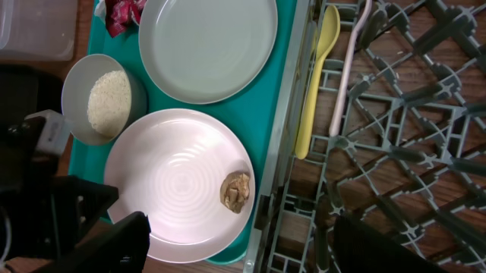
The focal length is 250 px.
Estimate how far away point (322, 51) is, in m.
0.25
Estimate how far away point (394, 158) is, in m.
0.26
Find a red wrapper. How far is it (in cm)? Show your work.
Pixel: (120, 22)
Opposite edges: (105, 18), (140, 18)
Span in pixels = 140 - 105 = 35 px
True span ≈ 4.4 cm
Distance = focal length × true span / span in pixels = 250 × 4.4 / 35 = 31.4 cm
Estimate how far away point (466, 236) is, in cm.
19.5
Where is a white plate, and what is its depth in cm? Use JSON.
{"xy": [206, 38], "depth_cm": 31.9}
